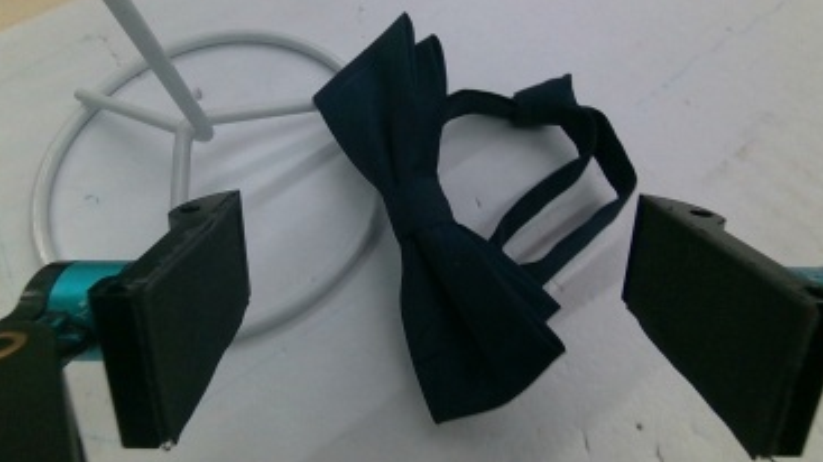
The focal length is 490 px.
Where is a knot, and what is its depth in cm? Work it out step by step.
Pixel: (415, 200)
Edge pixels: (388, 215), (445, 195)
Span in the image = √((445 - 388)² + (215 - 195)²) = 60 px
Real span ≈ 1.9 cm
Distance from the camera = focal length × real span / span in the image = 490 × 1.9 / 60 = 15.5 cm
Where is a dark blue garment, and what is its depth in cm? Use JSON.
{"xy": [478, 308], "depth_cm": 12.8}
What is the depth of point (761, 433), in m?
0.068
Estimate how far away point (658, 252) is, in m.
0.091
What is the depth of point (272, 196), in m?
0.186
